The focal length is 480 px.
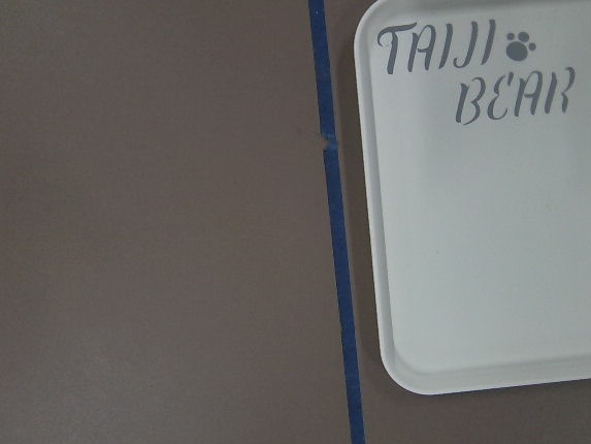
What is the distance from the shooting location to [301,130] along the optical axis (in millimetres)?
325

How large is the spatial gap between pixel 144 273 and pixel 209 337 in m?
0.064

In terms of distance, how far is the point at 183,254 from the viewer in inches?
13.08

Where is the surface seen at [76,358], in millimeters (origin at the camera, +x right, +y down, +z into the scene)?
(-155, 97, 338)

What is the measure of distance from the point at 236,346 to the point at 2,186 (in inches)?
7.67

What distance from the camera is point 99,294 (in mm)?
334

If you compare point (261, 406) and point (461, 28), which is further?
point (261, 406)

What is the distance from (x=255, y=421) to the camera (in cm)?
34.0

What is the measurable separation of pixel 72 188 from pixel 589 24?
36.2cm

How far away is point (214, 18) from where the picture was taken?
32.0 cm

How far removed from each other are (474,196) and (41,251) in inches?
11.82

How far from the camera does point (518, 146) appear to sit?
0.323m

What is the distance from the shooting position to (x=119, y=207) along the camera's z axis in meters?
0.330

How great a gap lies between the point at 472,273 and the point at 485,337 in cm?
4.6

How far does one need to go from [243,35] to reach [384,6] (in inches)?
3.64

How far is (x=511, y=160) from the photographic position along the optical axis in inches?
12.76

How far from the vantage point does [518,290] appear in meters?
0.330

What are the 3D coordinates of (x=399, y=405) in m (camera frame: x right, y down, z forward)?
(0.074, 0.131, 0.338)

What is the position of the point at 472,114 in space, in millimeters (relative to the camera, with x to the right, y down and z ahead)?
(119, -72, 322)
